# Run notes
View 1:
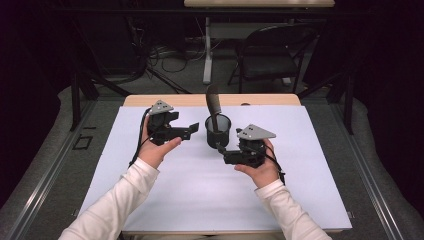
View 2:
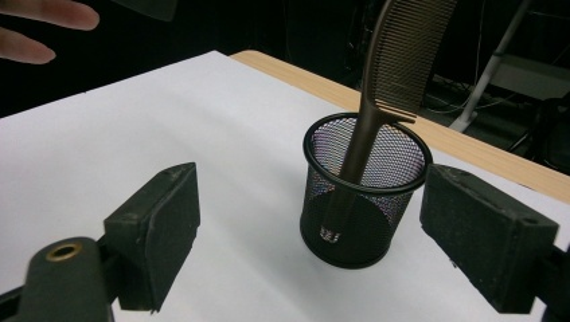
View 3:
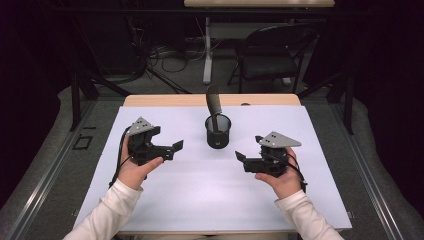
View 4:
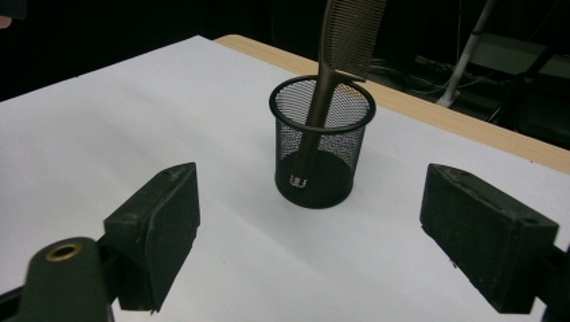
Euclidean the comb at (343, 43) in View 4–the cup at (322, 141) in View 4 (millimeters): 100
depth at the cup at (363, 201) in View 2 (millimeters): 188
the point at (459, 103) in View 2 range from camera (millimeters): 1727
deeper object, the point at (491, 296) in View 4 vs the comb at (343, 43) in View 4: comb at (343, 43) in View 4
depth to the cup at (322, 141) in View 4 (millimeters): 228
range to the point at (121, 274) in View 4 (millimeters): 64
